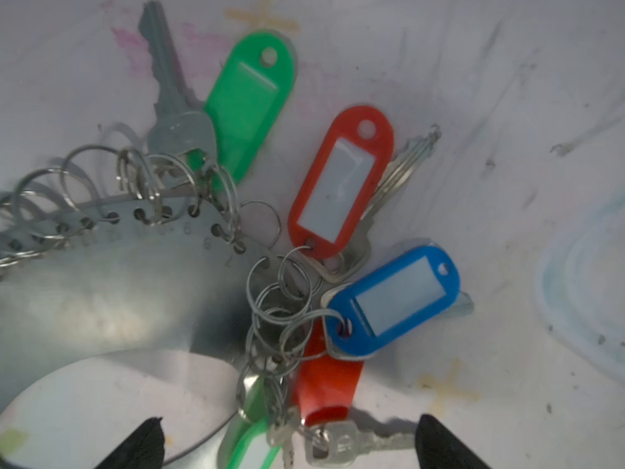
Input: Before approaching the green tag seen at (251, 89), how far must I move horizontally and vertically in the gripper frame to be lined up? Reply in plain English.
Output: Move 1.0 centimetres left and 9.5 centimetres up.
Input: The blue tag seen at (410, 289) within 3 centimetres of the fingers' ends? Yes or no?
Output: No.
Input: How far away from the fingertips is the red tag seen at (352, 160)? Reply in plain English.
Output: About 8.7 centimetres.
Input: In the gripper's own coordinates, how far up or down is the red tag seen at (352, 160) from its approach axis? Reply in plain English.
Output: It's 7.5 centimetres up in the gripper's frame.
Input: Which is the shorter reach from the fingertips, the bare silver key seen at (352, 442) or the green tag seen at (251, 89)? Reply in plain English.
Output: The bare silver key sits closer.
